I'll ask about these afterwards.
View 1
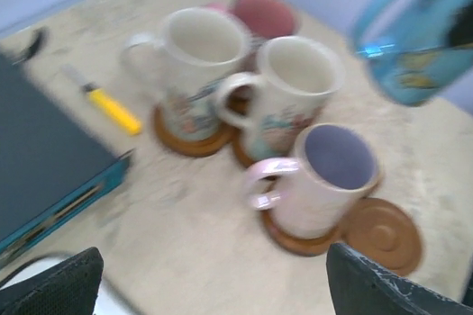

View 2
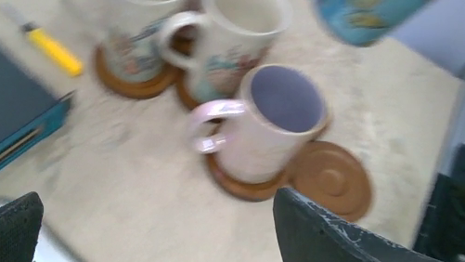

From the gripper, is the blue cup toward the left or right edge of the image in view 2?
right

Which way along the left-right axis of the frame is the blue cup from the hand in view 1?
right

